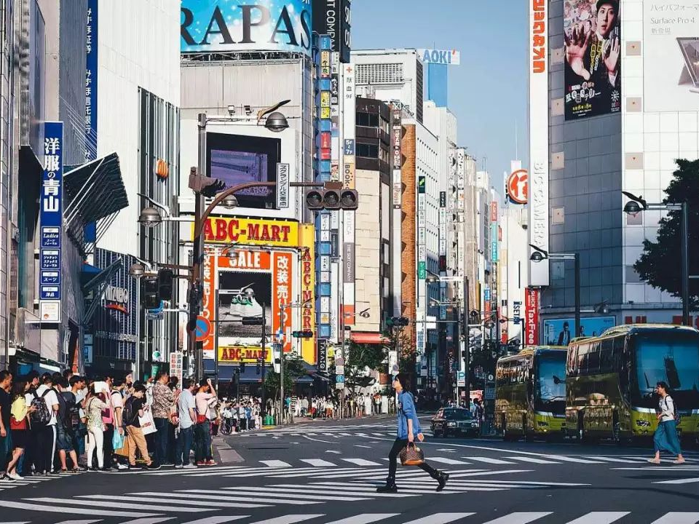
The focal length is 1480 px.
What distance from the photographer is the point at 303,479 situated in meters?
25.0

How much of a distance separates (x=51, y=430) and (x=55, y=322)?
2209 cm

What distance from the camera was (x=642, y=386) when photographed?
126 feet

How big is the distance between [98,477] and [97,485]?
8.55 ft

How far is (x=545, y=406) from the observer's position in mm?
48004

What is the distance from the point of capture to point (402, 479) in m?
24.8

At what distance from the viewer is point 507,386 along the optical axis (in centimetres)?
5291

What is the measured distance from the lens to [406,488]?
2218cm

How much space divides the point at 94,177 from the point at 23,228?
8941 mm

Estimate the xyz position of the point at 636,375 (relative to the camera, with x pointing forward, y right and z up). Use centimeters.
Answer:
(3850, 746, -296)

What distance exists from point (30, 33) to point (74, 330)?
20995mm

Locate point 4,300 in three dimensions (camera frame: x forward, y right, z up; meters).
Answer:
(41.36, -9.59, -1.06)

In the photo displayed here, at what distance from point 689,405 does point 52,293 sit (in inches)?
835

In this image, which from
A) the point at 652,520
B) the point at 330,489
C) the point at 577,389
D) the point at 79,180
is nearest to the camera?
the point at 652,520

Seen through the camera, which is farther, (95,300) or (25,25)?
(95,300)

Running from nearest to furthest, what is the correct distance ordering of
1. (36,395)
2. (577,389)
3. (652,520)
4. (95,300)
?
(652,520)
(36,395)
(577,389)
(95,300)

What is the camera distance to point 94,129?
257 feet

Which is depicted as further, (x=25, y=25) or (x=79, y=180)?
(x=79, y=180)

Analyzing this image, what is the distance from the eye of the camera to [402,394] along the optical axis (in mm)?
21309

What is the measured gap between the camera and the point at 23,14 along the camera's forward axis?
4533cm

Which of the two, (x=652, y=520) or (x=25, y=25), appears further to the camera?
(x=25, y=25)

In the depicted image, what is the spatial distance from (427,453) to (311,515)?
17.9m

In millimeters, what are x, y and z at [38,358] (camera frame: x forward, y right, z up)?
(45355, -9479, -2945)
